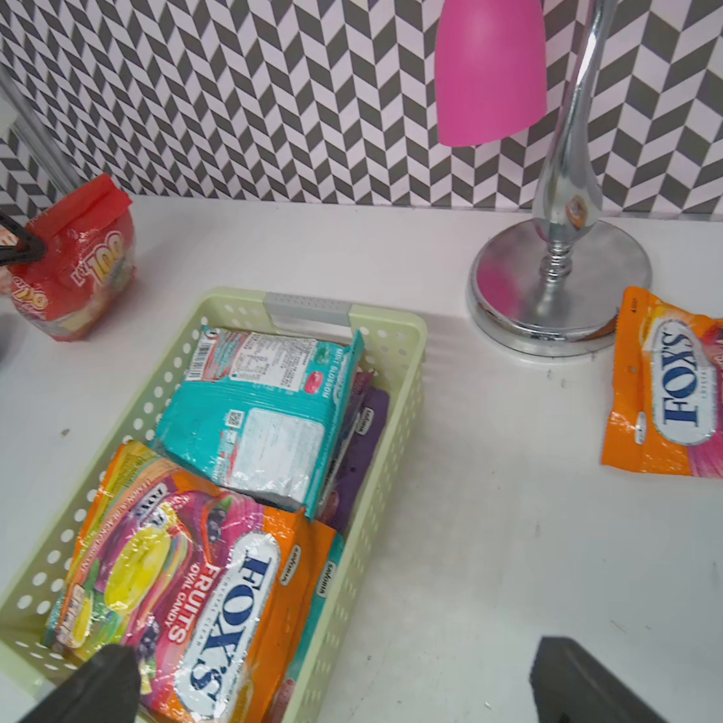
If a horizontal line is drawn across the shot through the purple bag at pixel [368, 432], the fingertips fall below it.
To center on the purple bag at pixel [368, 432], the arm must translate right.
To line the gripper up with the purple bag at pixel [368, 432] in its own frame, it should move 4.6 cm right and 9.4 cm down.
